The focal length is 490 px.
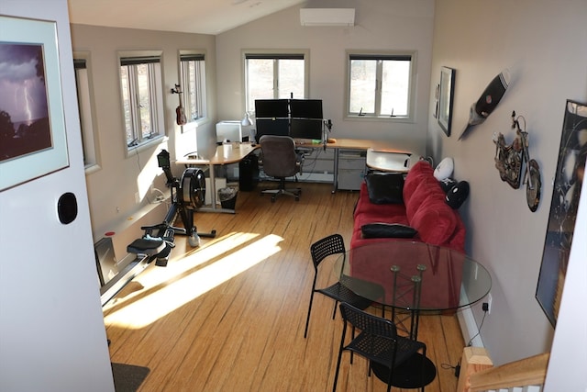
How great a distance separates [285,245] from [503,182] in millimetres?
2953

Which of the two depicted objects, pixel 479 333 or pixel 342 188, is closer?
pixel 479 333

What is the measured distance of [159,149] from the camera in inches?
245

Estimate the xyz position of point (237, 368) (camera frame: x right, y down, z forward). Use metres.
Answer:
(-0.40, 1.23, 3.49)

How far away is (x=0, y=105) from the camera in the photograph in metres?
1.59

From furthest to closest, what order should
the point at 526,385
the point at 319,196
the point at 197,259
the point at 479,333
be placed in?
the point at 319,196, the point at 197,259, the point at 479,333, the point at 526,385

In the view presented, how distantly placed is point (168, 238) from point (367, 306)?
8.09 ft

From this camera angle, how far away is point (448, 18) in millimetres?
6066

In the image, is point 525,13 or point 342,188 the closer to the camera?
point 525,13

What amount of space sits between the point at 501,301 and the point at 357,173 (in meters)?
4.71

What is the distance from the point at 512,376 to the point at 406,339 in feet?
5.47

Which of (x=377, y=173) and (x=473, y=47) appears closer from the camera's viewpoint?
(x=473, y=47)

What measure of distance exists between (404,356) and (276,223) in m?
3.71

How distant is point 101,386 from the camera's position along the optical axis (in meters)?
2.40

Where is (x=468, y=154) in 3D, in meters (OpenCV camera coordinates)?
(1.58, -0.37, 4.43)

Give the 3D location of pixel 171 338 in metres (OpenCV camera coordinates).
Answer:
(-0.96, 1.12, 3.85)

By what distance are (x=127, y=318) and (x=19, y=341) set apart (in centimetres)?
241

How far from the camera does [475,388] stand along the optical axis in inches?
62.7

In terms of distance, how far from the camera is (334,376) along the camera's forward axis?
11.1ft

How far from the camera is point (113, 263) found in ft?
14.9

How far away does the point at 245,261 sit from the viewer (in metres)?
5.24

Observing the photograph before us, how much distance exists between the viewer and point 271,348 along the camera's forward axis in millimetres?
3725

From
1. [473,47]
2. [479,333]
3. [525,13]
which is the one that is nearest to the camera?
[525,13]
